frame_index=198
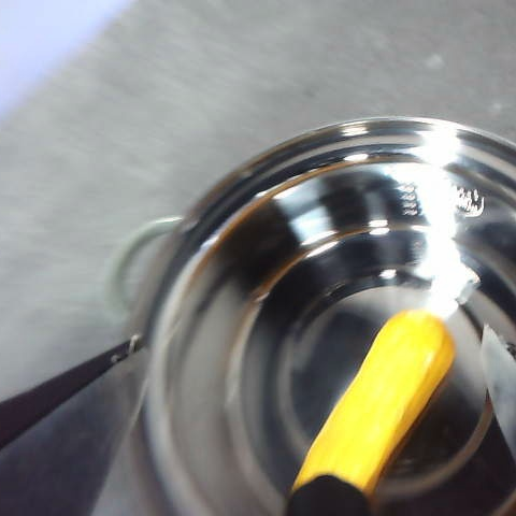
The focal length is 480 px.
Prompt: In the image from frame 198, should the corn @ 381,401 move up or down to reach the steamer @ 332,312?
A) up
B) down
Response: A

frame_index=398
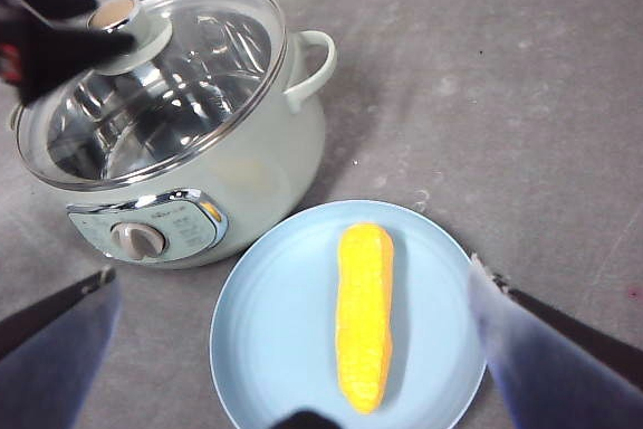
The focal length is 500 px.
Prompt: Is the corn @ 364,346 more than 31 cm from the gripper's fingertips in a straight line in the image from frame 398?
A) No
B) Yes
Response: A

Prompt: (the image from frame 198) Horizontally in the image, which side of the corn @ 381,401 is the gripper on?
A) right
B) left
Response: B

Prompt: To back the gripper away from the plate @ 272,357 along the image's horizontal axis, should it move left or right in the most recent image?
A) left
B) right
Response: B

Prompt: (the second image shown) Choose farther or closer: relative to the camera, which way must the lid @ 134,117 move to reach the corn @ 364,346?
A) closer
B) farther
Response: A

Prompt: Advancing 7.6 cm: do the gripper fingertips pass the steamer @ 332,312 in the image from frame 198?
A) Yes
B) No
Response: B

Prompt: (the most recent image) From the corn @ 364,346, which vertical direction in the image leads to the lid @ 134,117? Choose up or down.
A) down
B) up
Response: B

